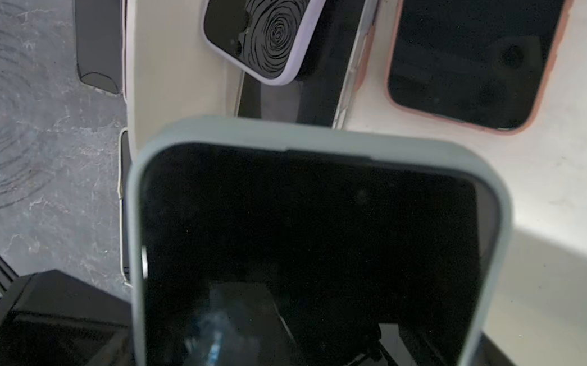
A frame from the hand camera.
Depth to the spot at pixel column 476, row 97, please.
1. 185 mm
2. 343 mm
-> 1
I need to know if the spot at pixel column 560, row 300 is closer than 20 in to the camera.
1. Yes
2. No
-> 1
